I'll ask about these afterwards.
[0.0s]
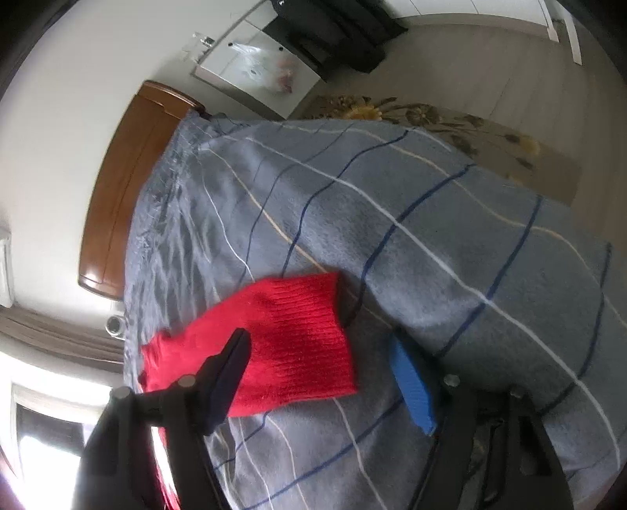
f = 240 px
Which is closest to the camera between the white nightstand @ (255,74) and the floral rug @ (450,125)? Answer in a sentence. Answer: The closer one is the floral rug.
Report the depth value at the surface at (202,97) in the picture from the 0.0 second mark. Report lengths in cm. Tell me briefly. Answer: 128.3 centimetres.
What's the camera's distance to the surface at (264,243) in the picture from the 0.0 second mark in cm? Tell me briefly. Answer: Estimated at 16.6 centimetres.
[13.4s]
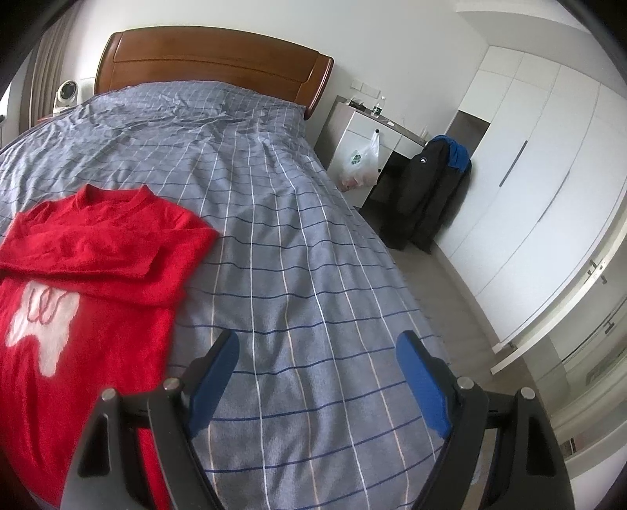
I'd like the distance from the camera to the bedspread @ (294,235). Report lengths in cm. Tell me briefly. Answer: Roughly 44.1 centimetres from the viewpoint.
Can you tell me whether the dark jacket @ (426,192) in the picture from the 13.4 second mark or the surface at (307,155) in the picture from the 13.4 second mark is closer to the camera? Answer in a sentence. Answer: The surface at (307,155) in the picture from the 13.4 second mark sits closer.
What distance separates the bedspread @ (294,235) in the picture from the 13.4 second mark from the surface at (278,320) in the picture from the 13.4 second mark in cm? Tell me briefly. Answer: Just about 19.1 centimetres.
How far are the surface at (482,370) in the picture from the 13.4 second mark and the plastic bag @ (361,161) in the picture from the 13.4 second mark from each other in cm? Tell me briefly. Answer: Roughly 160.4 centimetres.
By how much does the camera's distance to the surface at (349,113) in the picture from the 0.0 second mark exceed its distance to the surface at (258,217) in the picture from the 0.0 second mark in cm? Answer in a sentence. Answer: That's about 90.2 centimetres.
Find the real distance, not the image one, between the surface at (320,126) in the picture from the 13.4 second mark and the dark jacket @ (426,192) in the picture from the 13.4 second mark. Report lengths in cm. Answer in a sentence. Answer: It's about 101.0 centimetres.
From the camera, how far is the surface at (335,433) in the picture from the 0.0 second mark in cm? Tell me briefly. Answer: Somewhere near 9.5 centimetres.
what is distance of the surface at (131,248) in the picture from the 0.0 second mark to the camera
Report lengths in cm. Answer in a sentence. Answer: It's roughly 126.2 centimetres from the lens.
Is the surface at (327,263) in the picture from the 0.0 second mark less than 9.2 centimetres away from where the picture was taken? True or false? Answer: False.
